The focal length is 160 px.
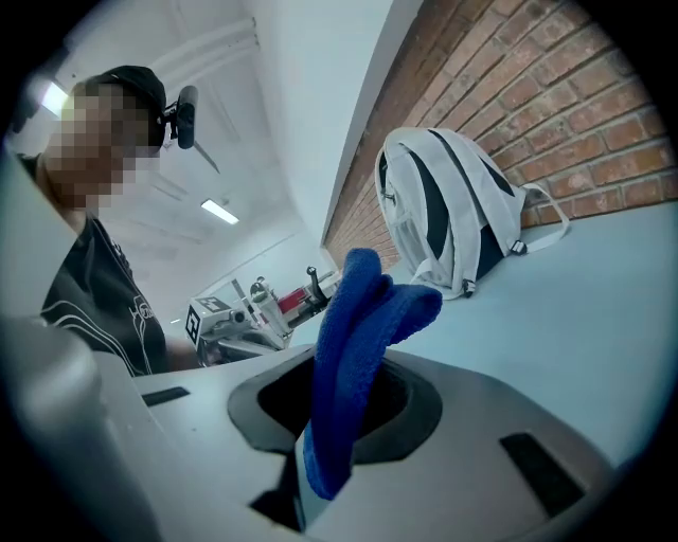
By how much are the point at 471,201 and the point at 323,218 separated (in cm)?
186.1

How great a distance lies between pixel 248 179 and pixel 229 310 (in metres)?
3.25

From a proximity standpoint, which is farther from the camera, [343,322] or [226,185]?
[226,185]

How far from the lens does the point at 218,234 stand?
368.7 cm

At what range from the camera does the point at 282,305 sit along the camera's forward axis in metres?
3.29

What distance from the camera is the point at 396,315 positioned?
81mm

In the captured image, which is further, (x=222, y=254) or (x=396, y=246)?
(x=222, y=254)

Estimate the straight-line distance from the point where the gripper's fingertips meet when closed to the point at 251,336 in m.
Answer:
0.20

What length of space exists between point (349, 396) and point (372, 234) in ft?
4.42

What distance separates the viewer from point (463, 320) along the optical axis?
0.23m

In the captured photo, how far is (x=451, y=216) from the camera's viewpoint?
261 mm

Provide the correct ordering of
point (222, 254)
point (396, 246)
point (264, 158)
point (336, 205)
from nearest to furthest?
1. point (396, 246)
2. point (336, 205)
3. point (264, 158)
4. point (222, 254)

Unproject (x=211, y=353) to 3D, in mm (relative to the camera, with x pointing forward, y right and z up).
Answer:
(184, -191, -127)

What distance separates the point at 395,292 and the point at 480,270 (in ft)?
1.09

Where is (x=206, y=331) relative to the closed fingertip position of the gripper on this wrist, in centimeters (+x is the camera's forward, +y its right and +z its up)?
(8.2, -19.2, -4.3)

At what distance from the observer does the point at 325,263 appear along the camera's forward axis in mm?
4079

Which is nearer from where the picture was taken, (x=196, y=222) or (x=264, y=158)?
(x=264, y=158)

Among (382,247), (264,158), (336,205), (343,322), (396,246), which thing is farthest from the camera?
(264,158)

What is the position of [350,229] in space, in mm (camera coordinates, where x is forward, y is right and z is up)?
(1732, 112, 421)

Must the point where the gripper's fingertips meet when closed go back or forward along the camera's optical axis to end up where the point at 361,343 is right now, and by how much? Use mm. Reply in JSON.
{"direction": "back", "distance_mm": 28}

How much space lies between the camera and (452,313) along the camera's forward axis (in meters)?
0.26

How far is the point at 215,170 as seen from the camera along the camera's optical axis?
189.7 centimetres

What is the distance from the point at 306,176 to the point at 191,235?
354.8 centimetres

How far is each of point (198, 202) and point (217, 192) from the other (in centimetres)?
42.8

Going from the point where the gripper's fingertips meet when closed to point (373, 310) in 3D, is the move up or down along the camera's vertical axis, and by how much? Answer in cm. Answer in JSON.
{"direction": "up", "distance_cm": 2.8}

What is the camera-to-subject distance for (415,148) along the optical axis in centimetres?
26.4

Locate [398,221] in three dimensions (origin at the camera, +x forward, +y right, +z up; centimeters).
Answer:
(34.9, 13.5, 10.5)
